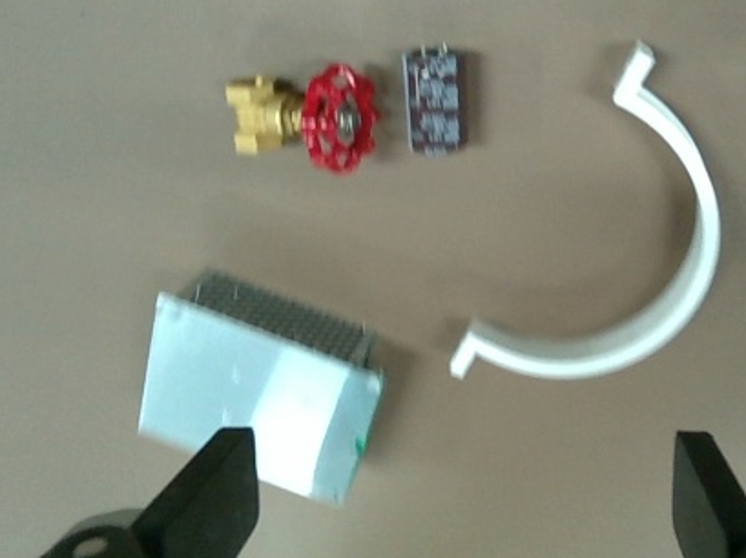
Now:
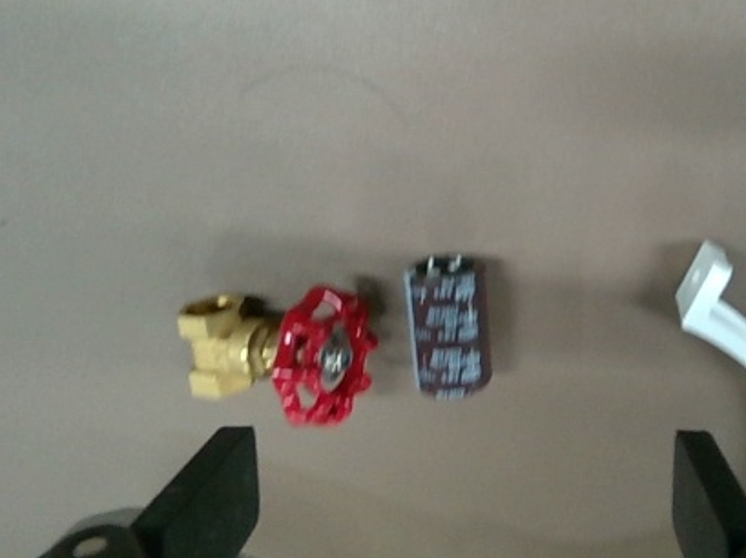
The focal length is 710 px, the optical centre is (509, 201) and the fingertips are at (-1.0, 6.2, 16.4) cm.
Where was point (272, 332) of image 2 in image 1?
[299, 101]
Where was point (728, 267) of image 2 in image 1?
[652, 58]
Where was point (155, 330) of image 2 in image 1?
[208, 101]
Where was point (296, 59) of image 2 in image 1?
out of view
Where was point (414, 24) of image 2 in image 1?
out of view
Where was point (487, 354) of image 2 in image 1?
[465, 122]
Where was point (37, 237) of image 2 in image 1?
[111, 25]
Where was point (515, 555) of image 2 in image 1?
[482, 294]
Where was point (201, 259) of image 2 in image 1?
[243, 45]
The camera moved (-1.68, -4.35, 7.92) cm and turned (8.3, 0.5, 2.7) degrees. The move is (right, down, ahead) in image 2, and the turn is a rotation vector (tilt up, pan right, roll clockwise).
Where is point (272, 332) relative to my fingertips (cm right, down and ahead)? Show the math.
Same point in image 1: (299, 101)
Lens distortion: small
Without the rotation = (299, 101) rotated by (-8.3, -0.5, -2.7) degrees = (292, 214)
Shift in y = 214 - 332 = -118 px
Pixels from centre = 214 - 201 = 13 px
Depth = (focal length × move down - pixels from centre × move ahead) / shift = (710 × (-4.35) - 13 × 7.92) / (-118) = (-3088.5 - 102.96) / (-118) = -3191.46 / (-118) = 27.0 cm
Right of the camera = (x - centre x) × depth / focal length = (272 - 509) × 27.0 / 710 = -9.0 cm
Down from the camera = (y - centre y) × depth / focal length = (332 - 201) × 27.0 / 710 = 5.0 cm
From the fingertips = (right, down, depth) - fingertips = (-9.0, 5.0, 27.0) - (-1.0, 6.2, 16.4) = (-8.0, -1.2, 10.6) cm
Is that point where the fingertips would close? no
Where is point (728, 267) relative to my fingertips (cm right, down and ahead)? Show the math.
Same point in image 1: (652, 58)
Lens distortion: small
Without the rotation = (652, 58) rotated by (-8.3, -0.5, -2.7) degrees = (639, 157)
Shift in y = 157 - 267 = -110 px
Pixels from centre = 157 - 201 = -44 px
Depth = (focal length × move down - pixels from centre × move ahead) / shift = (710 × (-4.35) - (-44) × 7.92) / (-110) = (-3088.5 - (-348.48)) / (-110) = -2740.02 / (-110) = 24.9 cm
Right of the camera = (x - centre x) × depth / focal length = (728 - 509) × 24.9 / 710 = 7.7 cm
Down from the camera = (y - centre y) × depth / focal length = (267 - 201) × 24.9 / 710 = 2.3 cm
From the fingertips = (right, down, depth) - fingertips = (7.7, 2.3, 24.9) - (-1.0, 6.2, 16.4) = (8.7, -3.9, 8.5) cm
Is that point where the fingertips would close? no
